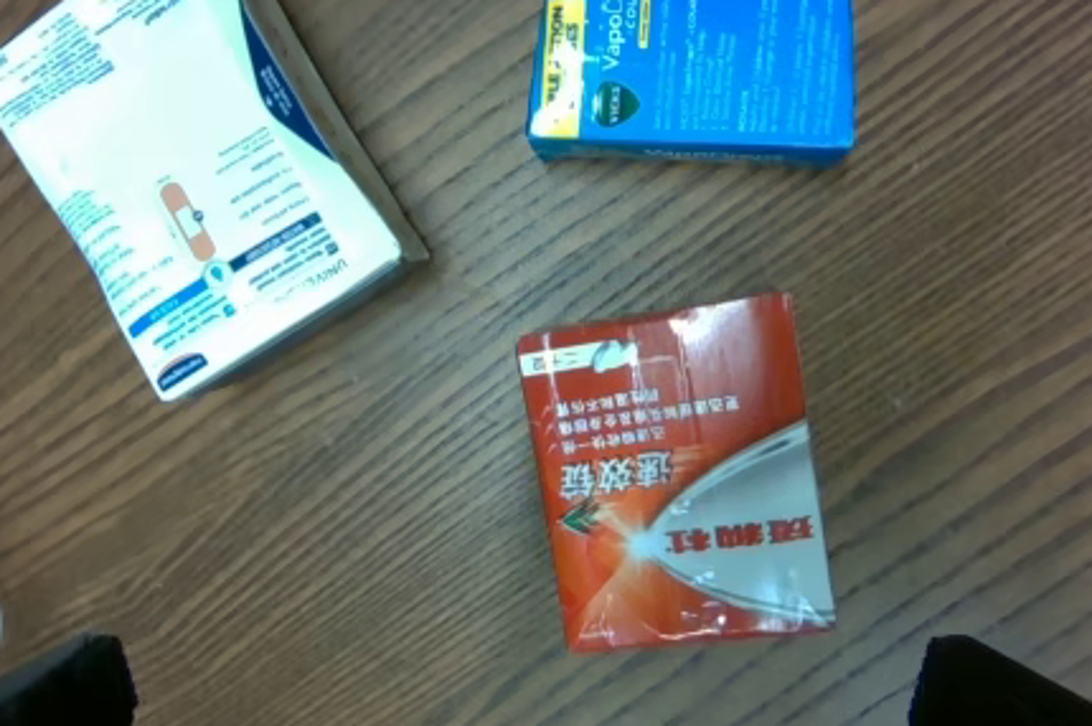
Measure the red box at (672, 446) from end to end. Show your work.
Real size ≈ 8.5 cm
Opposite edges: (653, 317), (702, 638)
Apparent size = sqrt((702 - 653)^2 + (638 - 317)^2) = 325 px
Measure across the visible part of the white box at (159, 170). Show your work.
Real size ≈ 8.0 cm
Opposite edges: (67, 226), (318, 77)
Apparent size = sqrt((318 - 67)^2 + (226 - 77)^2) = 292 px
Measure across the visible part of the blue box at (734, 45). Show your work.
Real size ≈ 7.6 cm
Opposite edges: (539, 45), (852, 45)
Apparent size = 852 - 539 = 313 px
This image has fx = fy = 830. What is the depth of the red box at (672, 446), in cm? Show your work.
Distance = focal length * real size / apparent size = 830 * 8.5 / 325 = 21.7 cm
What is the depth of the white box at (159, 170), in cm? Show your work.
Distance = focal length * real size / apparent size = 830 * 8.0 / 292 = 22.7 cm
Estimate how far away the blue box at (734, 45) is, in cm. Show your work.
Distance = focal length * real size / apparent size = 830 * 7.6 / 313 = 20.2 cm
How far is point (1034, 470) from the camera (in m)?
0.226
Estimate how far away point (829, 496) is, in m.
0.236
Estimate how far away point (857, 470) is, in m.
0.234
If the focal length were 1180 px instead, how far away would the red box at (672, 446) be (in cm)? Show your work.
Distance = focal length * real size / apparent size = 1180 * 8.5 / 325 = 30.9 cm
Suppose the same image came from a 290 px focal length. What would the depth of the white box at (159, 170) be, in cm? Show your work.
Distance = focal length * real size / apparent size = 290 * 8.0 / 292 = 7.9 cm
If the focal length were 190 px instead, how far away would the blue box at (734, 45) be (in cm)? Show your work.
Distance = focal length * real size / apparent size = 190 * 7.6 / 313 = 4.6 cm
